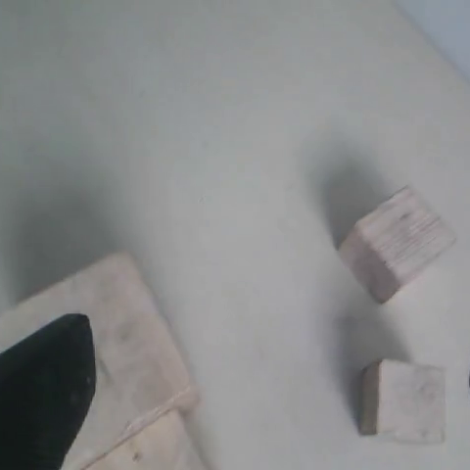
Measured along the approach axis, the fingertips are short of the smallest cube at column 401, row 397 by 12.1cm.
Getting the TCP in line with the smallest cube at column 401, row 397 takes 7.0cm to the right and 12.1cm down.
